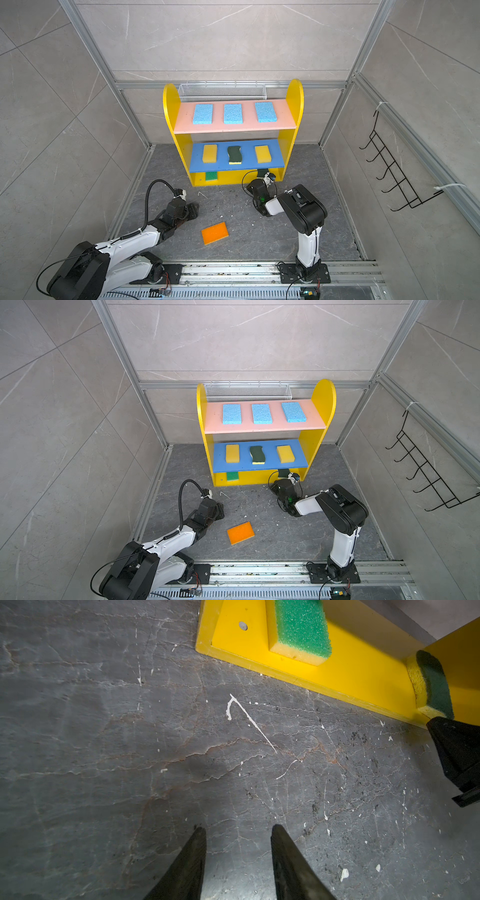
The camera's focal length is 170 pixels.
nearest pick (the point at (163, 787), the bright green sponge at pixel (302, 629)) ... The point at (163, 787).
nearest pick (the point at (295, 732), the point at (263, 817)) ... The point at (263, 817).
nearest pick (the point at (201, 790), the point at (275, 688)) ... The point at (201, 790).
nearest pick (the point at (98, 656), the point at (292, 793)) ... The point at (98, 656).
